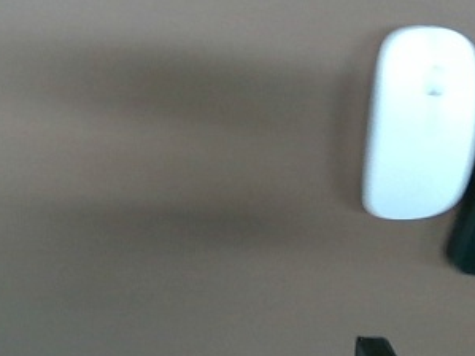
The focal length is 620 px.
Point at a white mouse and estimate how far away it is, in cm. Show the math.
Position in the image: (428, 78)
Edge pixels: (412, 218), (435, 27)
Size in pixels = √((435 - 412)² + (218 - 27)²) = 192 px
Physical size ≈ 11.1 cm
Distance from the camera = focal length × physical size / size in pixels = 620 × 11.1 / 192 = 35.8 cm
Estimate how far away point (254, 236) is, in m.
0.36
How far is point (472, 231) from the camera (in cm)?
37.1
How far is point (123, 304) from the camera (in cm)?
36.7
